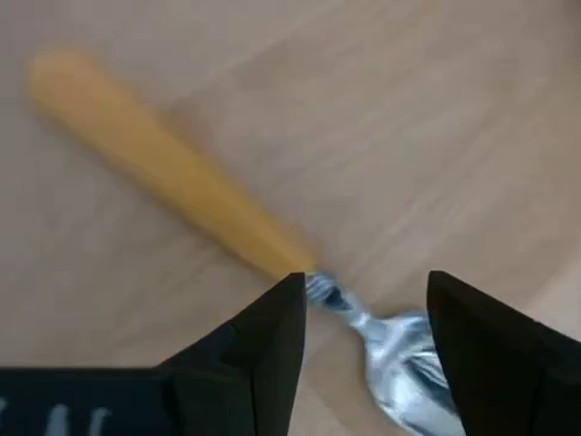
[request] Report the depth value at the spot at pixel (x=116, y=317). Reply in plain English.
[reply] About 4.7 in from the camera.
[request] Find the distance between the spot at pixel (x=420, y=297) and the camera. Reply in plain English.
[reply] The camera is 5.7 in from the spot at pixel (x=420, y=297).
[request] Between the spot at pixel (x=274, y=331) and the spot at pixel (x=50, y=265), which is further from where the shot was taken? Reply in plain English.
[reply] The spot at pixel (x=50, y=265), by depth.
[request] Give the depth of the spot at pixel (x=393, y=93) relative to the camera. Reply in plain English.
[reply] I'd say 5.6 in.
[request] what is distance between the spot at pixel (x=420, y=297) and the spot at pixel (x=393, y=93)
Reply in plain English.
[reply] roughly 3.0 in
[request] distance from camera to the spot at pixel (x=381, y=190)? Reply in plain English.
[reply] Roughly 5.5 in from the viewpoint.
[request] Not the pixel distance, the real one: how far is the spot at pixel (x=381, y=190) from the spot at pixel (x=274, y=331)? Reply in plain English.
[reply] Estimated: 3.3 in.
